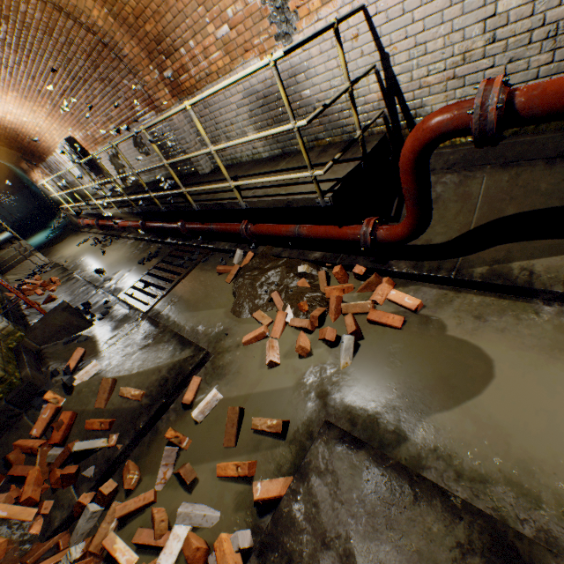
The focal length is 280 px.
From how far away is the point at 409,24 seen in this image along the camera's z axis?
265cm

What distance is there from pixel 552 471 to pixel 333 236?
2.49m

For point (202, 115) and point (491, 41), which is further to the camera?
point (202, 115)

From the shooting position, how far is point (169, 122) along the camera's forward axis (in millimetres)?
5398

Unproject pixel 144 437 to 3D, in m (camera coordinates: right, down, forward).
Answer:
(-1.40, 1.59, 2.88)

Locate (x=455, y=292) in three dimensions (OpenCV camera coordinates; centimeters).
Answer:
(161, 9, 262)

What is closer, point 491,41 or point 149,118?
point 491,41

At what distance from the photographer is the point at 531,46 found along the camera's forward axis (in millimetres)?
2320

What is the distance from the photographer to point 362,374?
2.42 m

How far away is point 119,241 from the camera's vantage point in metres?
8.69

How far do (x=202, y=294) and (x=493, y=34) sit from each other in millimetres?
4328

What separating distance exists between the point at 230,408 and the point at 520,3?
4080 millimetres

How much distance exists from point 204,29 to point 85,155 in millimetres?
7739

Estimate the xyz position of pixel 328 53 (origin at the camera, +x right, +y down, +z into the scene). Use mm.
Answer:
(526, -2601, 3207)

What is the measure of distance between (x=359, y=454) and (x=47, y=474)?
120 inches

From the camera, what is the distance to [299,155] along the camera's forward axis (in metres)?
4.24

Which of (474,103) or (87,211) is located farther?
(87,211)

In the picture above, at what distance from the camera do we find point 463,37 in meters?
2.51

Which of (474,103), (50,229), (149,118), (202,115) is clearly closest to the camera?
(474,103)

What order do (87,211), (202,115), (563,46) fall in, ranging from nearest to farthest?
(563,46) < (202,115) < (87,211)

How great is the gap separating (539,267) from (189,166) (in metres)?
6.46

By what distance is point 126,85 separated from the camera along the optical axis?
18.4ft

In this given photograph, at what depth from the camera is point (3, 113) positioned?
910 cm
